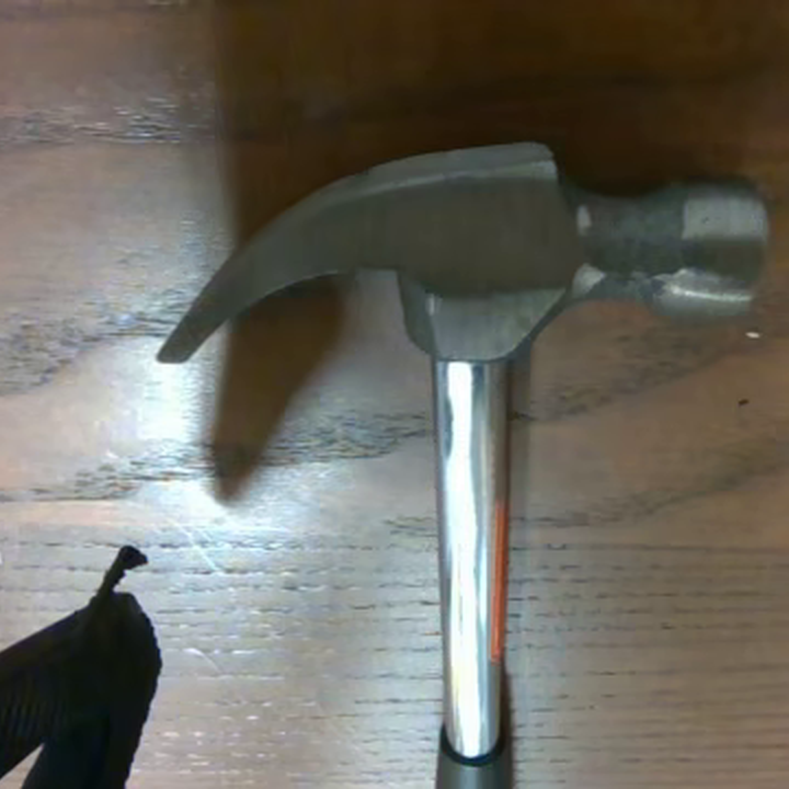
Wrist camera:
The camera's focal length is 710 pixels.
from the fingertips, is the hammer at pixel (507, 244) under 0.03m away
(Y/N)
N
